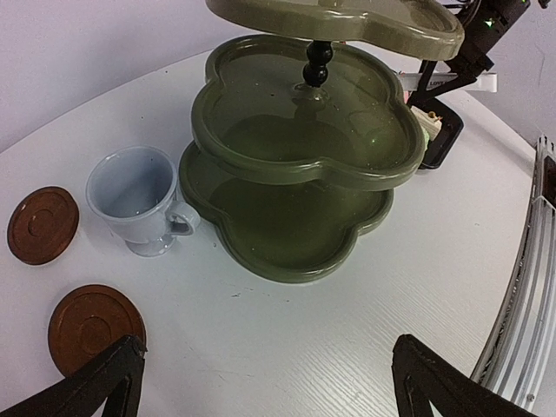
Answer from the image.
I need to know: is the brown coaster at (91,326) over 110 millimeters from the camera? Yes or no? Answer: Yes.
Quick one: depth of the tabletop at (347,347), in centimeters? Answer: Somewhere near 27.1 centimeters.
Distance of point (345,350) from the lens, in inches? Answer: Point (345,350) sits about 10.6 inches away.
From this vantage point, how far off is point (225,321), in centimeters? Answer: Estimated at 27.5 centimeters.
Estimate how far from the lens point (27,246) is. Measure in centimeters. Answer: Approximately 27.4 centimeters.
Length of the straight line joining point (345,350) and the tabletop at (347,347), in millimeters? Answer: Roughly 4 millimeters in a straight line.
